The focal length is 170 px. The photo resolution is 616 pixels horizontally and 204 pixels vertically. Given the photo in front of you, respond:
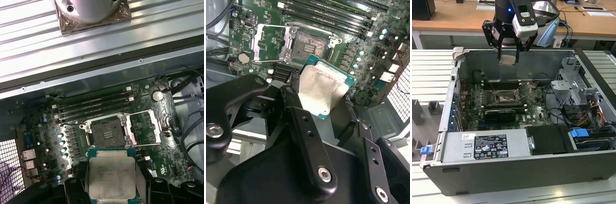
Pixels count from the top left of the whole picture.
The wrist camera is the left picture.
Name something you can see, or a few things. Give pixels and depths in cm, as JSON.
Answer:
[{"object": "cpu cover", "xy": [147, 125], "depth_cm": 33.3}]

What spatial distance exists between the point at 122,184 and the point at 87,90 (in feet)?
0.694

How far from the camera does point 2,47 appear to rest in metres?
0.379

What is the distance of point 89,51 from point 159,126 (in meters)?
0.219

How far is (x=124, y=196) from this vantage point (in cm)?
15.2

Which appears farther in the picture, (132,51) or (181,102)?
(181,102)

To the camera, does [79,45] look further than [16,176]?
Yes

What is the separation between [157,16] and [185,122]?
24.1 centimetres

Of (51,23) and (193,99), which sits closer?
(193,99)

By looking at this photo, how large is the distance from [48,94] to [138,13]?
269 mm

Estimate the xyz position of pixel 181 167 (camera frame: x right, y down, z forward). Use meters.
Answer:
(0.154, 0.128, 0.324)

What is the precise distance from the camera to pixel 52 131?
1.100 feet

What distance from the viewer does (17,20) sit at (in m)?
0.385

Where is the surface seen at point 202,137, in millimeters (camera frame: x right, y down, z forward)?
(205, 72, 341)

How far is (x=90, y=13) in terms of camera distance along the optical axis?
340 mm

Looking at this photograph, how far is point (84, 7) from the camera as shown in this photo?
0.328 m

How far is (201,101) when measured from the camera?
34.4cm

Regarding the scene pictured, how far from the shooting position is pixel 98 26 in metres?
0.376
